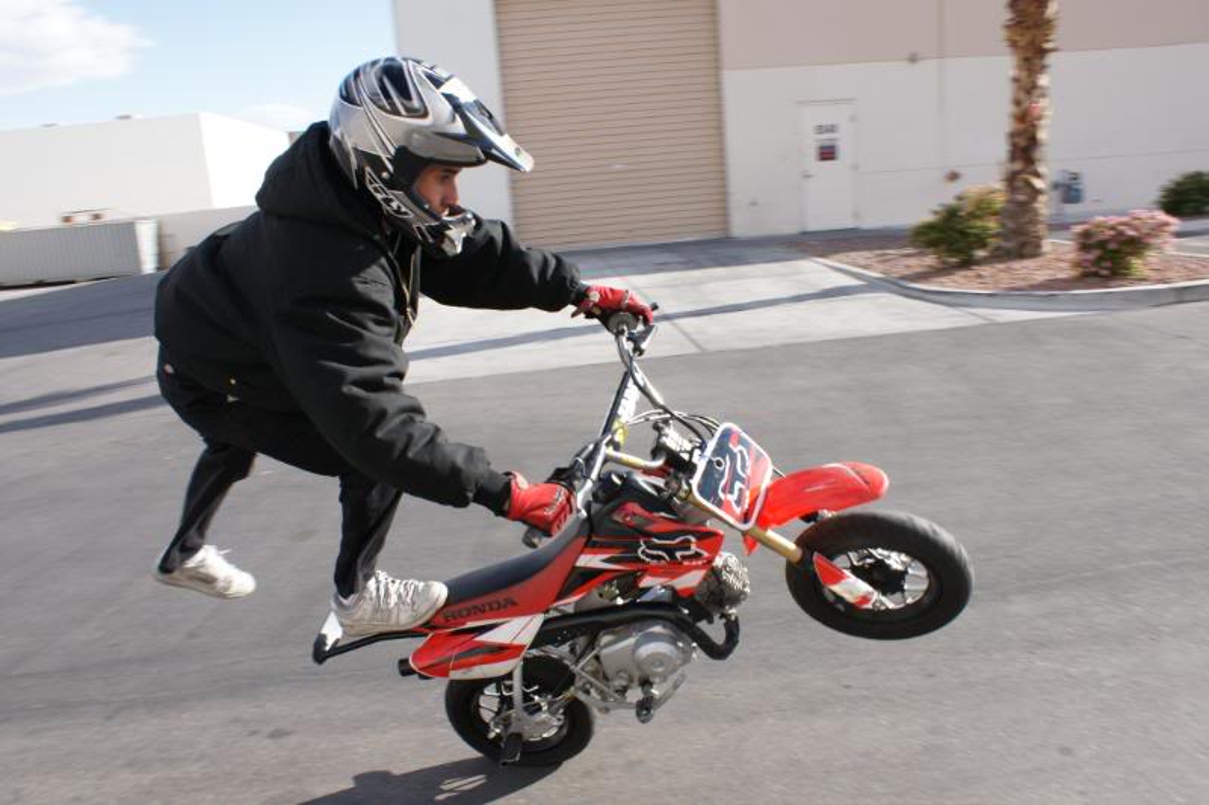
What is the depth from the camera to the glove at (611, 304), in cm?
208.0
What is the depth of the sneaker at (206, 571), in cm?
242.0
